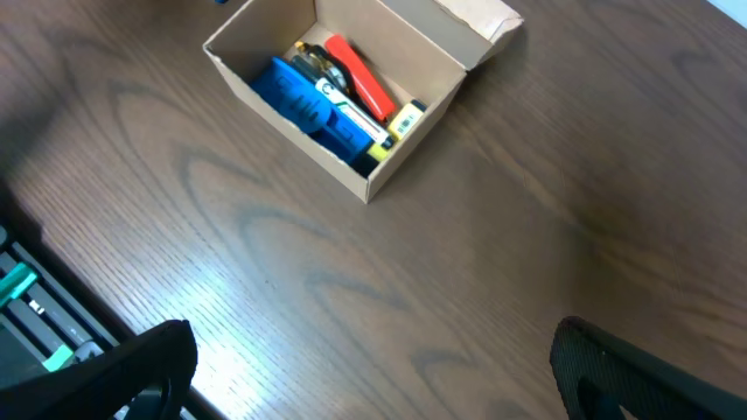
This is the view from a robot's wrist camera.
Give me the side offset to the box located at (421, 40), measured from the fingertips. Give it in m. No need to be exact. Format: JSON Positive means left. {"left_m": -0.04}
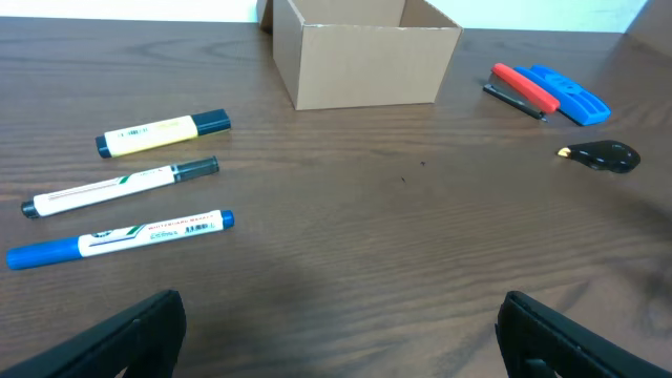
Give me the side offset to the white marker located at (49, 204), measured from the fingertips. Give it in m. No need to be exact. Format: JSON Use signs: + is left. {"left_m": 0.21}
